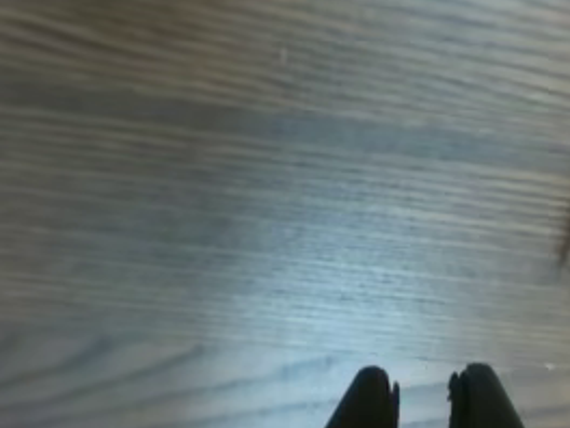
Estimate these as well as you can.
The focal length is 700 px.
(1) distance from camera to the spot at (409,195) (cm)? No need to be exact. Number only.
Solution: 24
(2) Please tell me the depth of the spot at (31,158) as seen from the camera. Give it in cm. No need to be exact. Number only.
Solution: 24
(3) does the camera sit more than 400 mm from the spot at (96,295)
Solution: No
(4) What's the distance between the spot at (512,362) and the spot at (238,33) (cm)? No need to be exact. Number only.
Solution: 16
